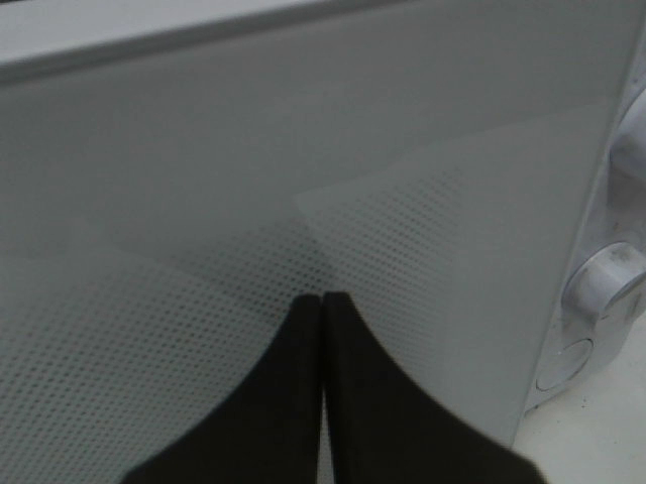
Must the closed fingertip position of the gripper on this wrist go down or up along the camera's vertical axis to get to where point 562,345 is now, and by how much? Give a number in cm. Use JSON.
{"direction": "down", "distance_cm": 3.1}

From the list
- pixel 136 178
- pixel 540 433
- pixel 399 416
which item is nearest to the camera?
pixel 399 416

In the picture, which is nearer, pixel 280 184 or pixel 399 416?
pixel 399 416

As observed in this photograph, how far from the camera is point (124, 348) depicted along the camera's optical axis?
0.360 feet

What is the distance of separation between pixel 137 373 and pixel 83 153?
55mm

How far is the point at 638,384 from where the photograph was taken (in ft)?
0.982

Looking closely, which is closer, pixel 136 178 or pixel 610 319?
pixel 136 178

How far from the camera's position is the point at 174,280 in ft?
0.346

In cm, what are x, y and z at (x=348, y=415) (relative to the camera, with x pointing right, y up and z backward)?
(0.4, -2.8, -7.1)

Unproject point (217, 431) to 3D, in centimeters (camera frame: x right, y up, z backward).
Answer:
(-1.4, -2.8, -6.7)

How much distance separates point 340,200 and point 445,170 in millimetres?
28

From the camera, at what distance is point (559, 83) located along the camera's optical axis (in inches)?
4.73

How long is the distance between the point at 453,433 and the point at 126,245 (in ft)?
0.221

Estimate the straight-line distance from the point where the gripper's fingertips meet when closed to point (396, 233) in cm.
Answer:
3.4

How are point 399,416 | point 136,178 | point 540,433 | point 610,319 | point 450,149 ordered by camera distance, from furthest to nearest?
1. point 540,433
2. point 610,319
3. point 450,149
4. point 136,178
5. point 399,416

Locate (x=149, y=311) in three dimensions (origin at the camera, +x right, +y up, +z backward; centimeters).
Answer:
(-3.7, -2.0, -10.7)

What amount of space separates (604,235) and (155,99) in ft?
0.609

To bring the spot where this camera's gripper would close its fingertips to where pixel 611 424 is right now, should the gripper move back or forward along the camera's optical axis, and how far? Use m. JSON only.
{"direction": "forward", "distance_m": 0.163}

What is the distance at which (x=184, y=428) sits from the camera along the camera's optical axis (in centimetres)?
13.0

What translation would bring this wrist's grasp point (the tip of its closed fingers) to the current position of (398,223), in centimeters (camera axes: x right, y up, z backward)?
(1.9, 3.1, -0.2)

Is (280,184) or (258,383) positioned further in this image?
(280,184)

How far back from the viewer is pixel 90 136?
0.084m

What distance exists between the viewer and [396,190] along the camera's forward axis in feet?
0.384

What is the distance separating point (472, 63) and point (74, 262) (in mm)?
90

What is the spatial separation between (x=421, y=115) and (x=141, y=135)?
58 mm

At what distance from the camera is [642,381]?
0.985 feet

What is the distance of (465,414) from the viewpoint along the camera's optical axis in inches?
7.69
